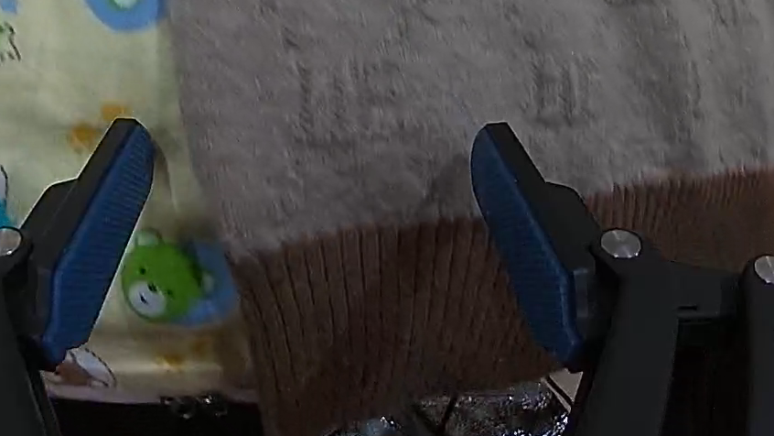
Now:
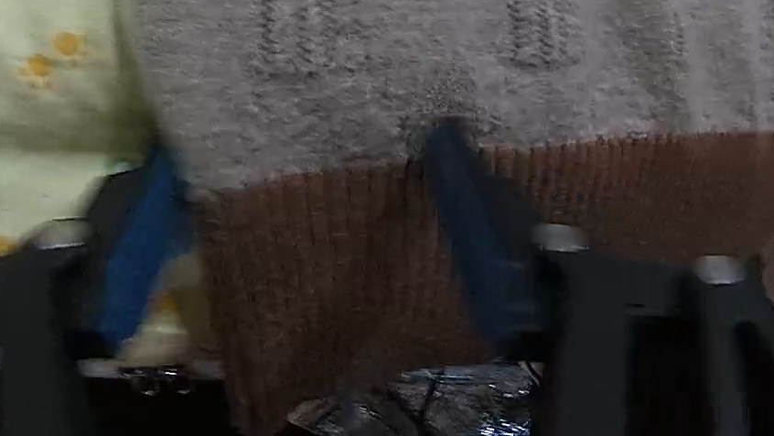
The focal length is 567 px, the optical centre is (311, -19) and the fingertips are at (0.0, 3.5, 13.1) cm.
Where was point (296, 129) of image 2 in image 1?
[333, 192]
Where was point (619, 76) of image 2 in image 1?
[637, 126]
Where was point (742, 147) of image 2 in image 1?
[754, 186]
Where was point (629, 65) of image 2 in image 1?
[647, 115]
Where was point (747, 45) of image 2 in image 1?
[762, 87]
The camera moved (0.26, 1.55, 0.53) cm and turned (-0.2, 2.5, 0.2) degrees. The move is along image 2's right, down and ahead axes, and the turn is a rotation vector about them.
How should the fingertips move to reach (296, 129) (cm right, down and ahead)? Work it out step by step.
Same point in image 1: (333, 192)
Lens distortion: too large to triangulate
Depth by eye ≈ 10.9 cm
Right of the camera = (x - centre x) · depth / focal length = (296 - 311) · 10.9 / 567 = -0.3 cm
Down from the camera = (y - centre y) · depth / focal length = (129 - (-19)) · 10.9 / 567 = 2.8 cm
Offset = (right, down, depth) - fingertips = (-0.3, 2.8, 10.9) - (0.0, 3.5, 13.1) = (-0.3, -0.7, -2.2) cm
Between the fingers? maybe
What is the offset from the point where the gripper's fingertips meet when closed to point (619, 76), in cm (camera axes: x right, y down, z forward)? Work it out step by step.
Same point in image 1: (637, 126)
Lens distortion: too large to triangulate
Depth by eye ≈ 13.8 cm
Right of the camera ≈ 8.5 cm
Down from the camera ≈ 2.6 cm
Offset = (right, down, depth) - fingertips = (8.5, 2.6, 13.8) - (0.0, 3.5, 13.1) = (8.5, -0.9, 0.7) cm
Between the fingers? no
